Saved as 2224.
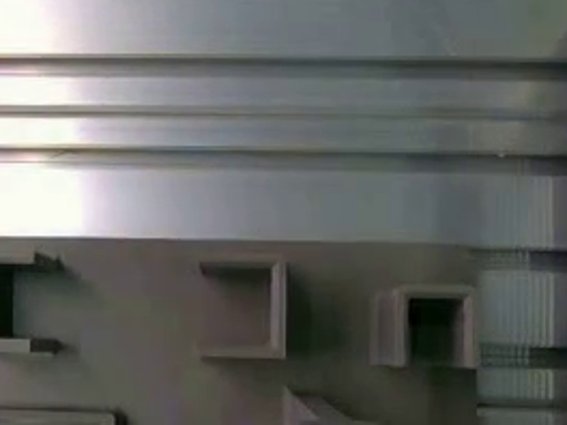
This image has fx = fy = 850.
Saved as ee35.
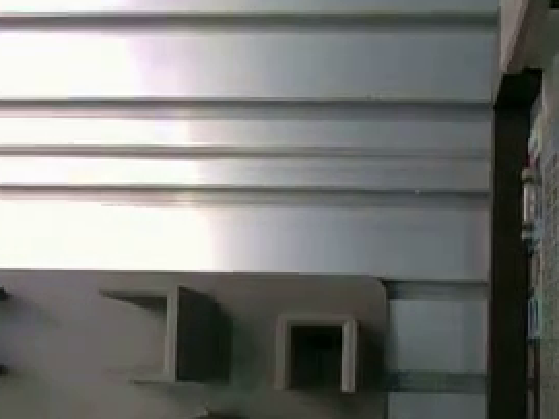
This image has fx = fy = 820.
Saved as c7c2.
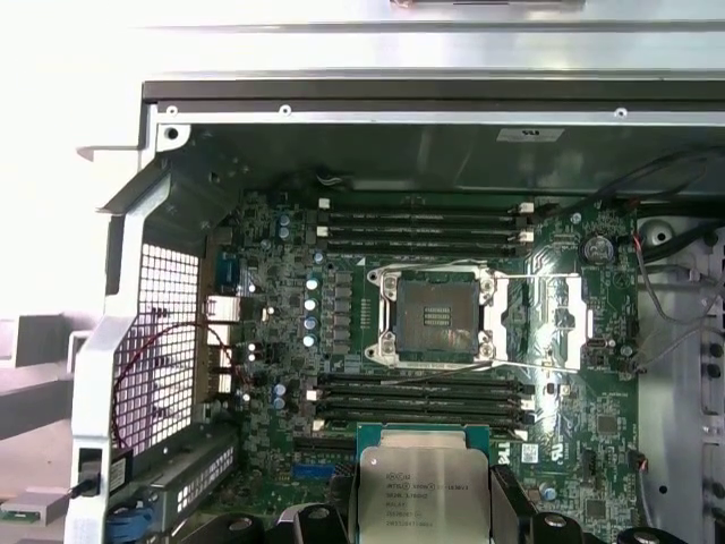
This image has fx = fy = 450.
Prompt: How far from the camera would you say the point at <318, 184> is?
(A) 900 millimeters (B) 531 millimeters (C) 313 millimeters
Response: C

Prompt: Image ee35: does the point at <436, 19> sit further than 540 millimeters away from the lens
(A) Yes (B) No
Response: B

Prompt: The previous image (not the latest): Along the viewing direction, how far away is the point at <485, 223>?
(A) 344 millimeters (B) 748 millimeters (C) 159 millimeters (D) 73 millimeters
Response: A

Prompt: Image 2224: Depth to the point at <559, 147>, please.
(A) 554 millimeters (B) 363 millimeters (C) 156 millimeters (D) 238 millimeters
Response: B

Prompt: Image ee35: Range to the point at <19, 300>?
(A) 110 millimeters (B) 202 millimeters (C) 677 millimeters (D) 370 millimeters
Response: D

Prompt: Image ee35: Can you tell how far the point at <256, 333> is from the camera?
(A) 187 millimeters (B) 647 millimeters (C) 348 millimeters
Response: C

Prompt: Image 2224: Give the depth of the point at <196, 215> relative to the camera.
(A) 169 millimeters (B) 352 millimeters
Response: B

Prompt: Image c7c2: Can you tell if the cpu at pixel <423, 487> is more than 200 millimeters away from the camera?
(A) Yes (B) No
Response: B

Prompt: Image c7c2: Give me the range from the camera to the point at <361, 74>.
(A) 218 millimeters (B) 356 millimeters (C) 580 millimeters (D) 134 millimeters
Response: B

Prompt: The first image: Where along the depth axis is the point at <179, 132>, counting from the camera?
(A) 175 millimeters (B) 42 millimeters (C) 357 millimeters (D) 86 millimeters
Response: C

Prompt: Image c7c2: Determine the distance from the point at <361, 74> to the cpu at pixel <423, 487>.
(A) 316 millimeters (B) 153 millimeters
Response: A

